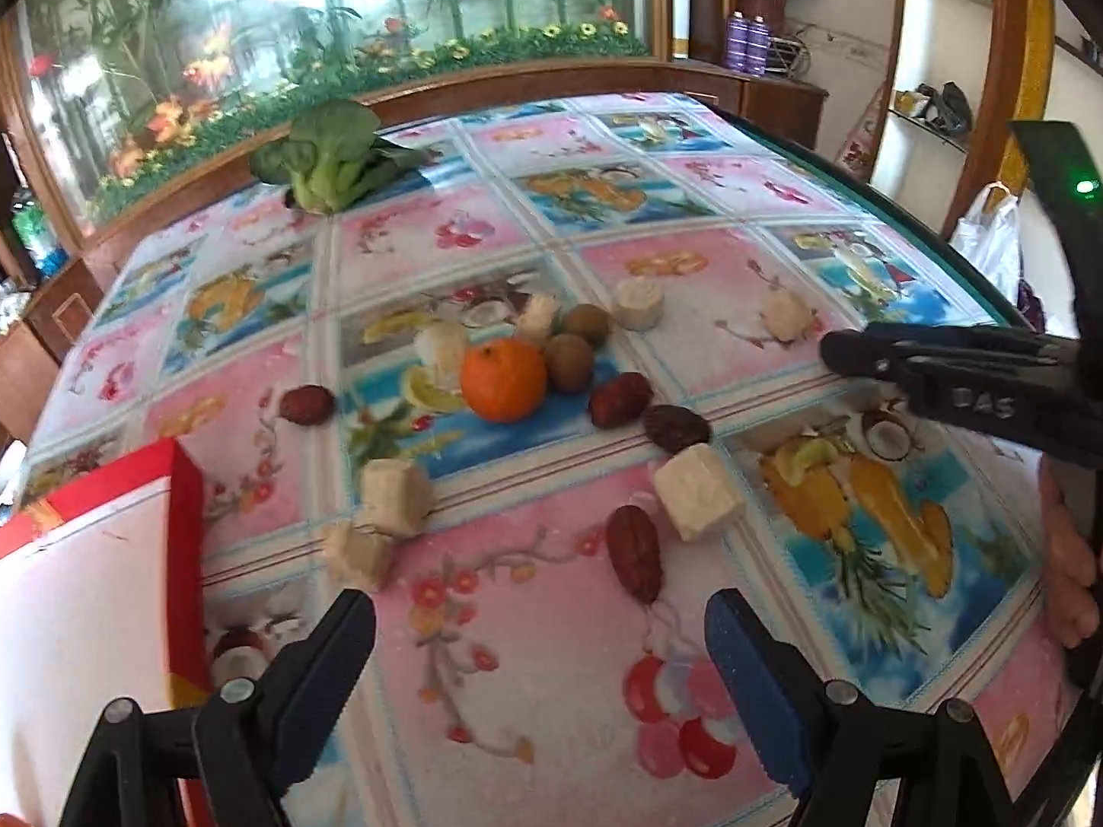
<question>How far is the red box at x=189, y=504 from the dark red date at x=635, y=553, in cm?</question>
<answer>18.3 centimetres</answer>
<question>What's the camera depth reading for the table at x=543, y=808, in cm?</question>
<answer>10.9 centimetres</answer>
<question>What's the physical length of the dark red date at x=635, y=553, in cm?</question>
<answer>3.3 centimetres</answer>
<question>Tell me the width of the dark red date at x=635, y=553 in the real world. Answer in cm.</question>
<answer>1.6 centimetres</answer>
